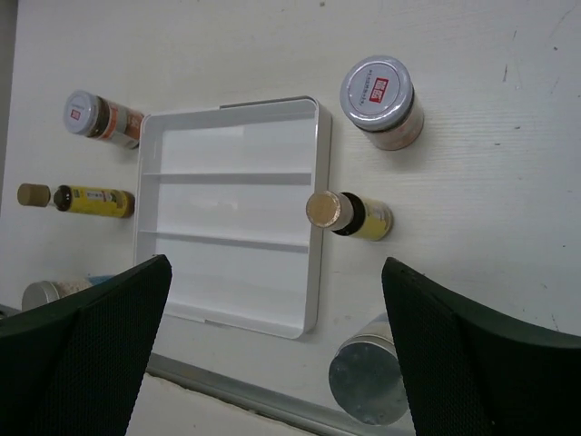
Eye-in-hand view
<question>Along the approach axis only, how far from the fingertips to the white divided tray seen at (231, 173)?</question>
<answer>around 253 mm</answer>
<question>How far must I push the gripper forward so the fingertips line up with the white-lidded jar seen at (378, 97)?</question>
<answer>around 192 mm</answer>
<question>Operator question: is the white-lidded jar seen at (378, 97) to the gripper's left in this view? Yes or no?</question>
<answer>no</answer>
<question>Is the gripper to the left of the brown cap seen at (31, 194) in the image? Yes or no?</question>
<answer>no</answer>
